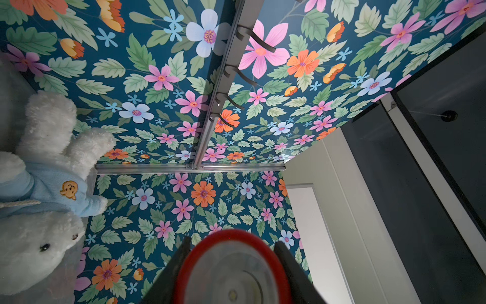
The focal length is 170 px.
Query: What advance is still needed to bring the fingertips level with the white plush bear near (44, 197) in cm? Roughly is fine. Write numbers in words.
Result: Fifteen centimetres
Query: Give the horizontal offset in the image from the fingertips to the white plush bear. Give it in cm. Roughly is fine. Write numbers in words.
Result: Thirty-one centimetres left
